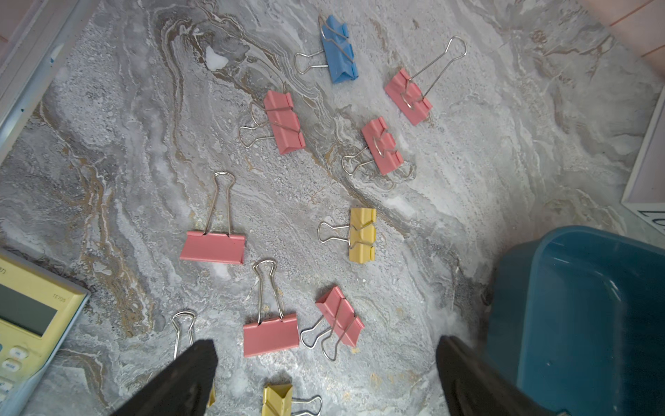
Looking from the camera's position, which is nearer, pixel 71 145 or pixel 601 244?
pixel 71 145

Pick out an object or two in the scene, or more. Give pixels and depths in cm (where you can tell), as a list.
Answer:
- box [578, 307]: 28.8 cm
- yellow calculator [28, 317]

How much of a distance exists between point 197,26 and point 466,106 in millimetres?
285

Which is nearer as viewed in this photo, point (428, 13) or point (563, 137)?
point (428, 13)

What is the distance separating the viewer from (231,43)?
8.73 inches

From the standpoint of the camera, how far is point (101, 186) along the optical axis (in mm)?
199

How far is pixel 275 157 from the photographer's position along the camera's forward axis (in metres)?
0.23

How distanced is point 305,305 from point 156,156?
0.625 ft

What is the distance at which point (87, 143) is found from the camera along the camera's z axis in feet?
0.65

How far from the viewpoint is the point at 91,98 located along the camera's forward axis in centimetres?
19.8

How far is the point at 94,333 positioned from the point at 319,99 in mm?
285

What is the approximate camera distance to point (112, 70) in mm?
202

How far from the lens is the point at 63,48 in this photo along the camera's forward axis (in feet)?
0.64

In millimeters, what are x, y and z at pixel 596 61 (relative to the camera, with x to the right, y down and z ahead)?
(330, -172, 308)

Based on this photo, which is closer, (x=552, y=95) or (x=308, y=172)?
(x=308, y=172)

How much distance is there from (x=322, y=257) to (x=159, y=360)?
0.17 metres

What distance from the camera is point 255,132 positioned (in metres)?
0.23

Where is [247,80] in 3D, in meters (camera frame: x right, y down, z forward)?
(-0.082, -0.113, 0.224)
